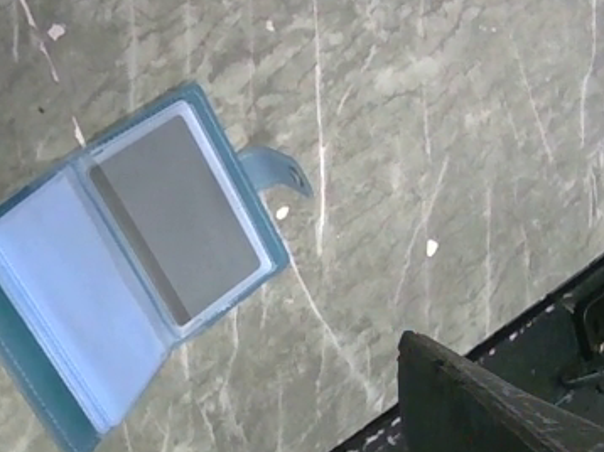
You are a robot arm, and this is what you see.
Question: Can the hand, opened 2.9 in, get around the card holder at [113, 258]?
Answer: no

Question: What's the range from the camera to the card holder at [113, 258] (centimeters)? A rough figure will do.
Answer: 32 cm

